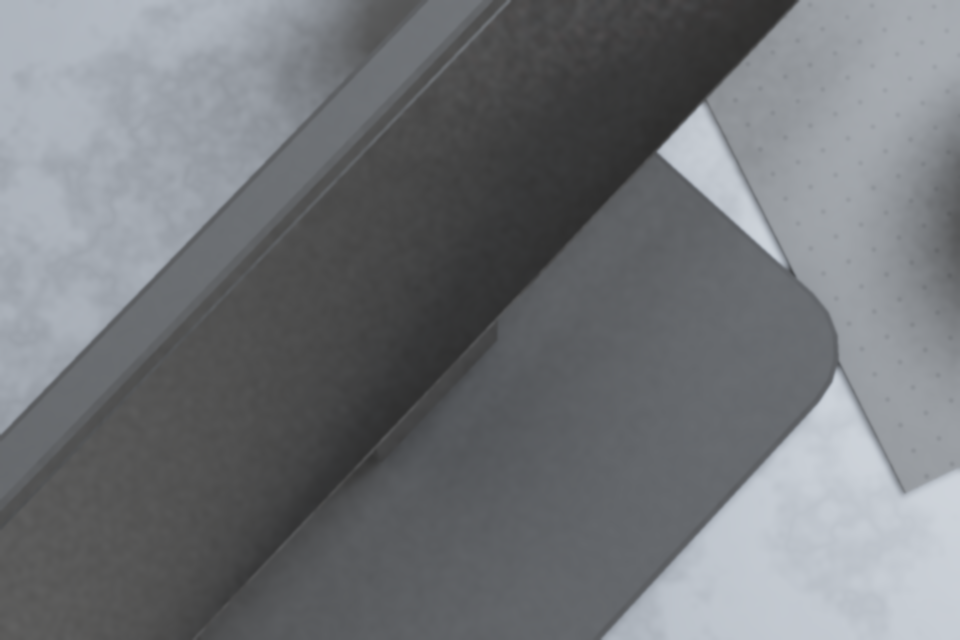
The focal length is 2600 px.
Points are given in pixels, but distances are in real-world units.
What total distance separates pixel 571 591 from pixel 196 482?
0.346m

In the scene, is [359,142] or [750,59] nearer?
[359,142]

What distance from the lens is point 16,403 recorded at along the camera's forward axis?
0.858 m

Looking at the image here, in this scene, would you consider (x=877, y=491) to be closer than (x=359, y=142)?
No

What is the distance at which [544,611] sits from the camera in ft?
2.739

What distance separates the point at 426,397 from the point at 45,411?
1.394 ft

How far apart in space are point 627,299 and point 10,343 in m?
0.205

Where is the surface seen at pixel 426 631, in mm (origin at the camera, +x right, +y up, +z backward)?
(-17, -100, -834)

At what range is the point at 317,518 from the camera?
840mm

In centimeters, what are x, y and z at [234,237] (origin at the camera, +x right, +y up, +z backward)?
(-3.7, 1.2, -39.0)

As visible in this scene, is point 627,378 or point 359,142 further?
point 627,378

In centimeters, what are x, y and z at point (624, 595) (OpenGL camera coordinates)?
(4.6, -8.9, -83.6)

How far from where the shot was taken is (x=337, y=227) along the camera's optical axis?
0.428 m

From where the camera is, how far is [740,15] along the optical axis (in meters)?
0.644

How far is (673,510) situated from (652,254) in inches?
3.32

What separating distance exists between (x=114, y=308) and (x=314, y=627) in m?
0.127

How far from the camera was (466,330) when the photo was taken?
0.672 m

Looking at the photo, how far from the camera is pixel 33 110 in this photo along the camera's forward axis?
87.4 cm

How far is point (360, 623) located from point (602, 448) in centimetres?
9.6

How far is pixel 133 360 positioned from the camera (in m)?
0.387

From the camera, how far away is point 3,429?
0.857 m
